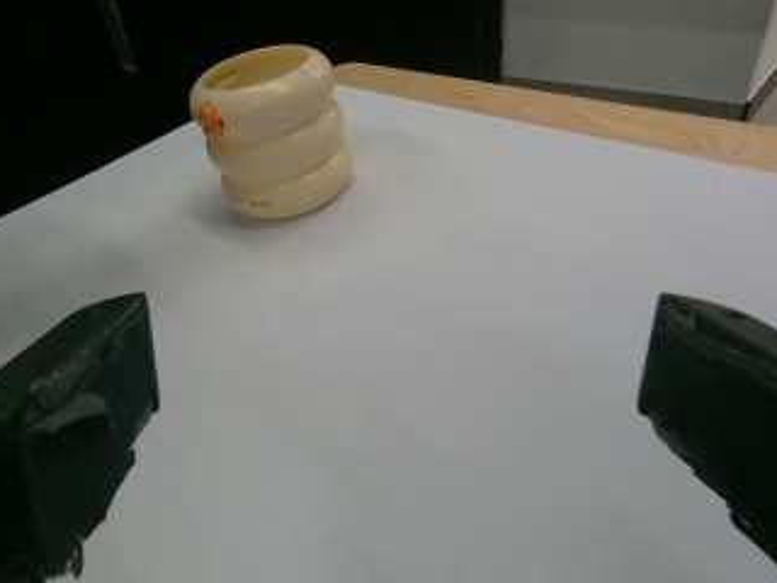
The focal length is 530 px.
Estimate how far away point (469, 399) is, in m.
0.25
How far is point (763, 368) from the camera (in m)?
0.07
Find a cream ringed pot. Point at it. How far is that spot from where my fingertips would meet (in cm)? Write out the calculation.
Where the fingertips would meet: pixel (388, 321), depth ~ 11.2 cm
Cream ringed pot: pixel (263, 105), depth ~ 33.2 cm
Forward = object depth - fingertip depth = 33.2 - 11.2 = 22.0 cm
Right of the fingertips ~ -6.1 cm
Down from the fingertips ~ -12.3 cm
Total distance = sqrt(forward**2 + right**2 + down**2) = sqrt(22.0**2 + (-6.1)**2 + (-12.3)**2) = 25.9 cm
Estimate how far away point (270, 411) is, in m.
0.26
